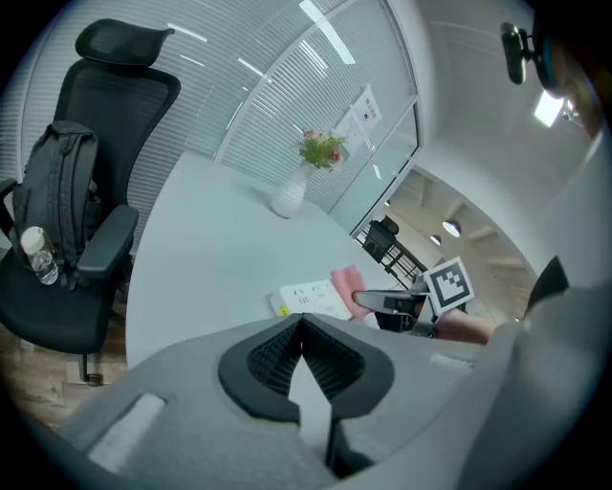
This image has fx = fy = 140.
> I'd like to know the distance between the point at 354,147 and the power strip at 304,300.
around 1264mm
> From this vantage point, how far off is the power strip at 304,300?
around 197mm
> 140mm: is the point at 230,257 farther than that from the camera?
yes
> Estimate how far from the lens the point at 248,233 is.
around 299mm
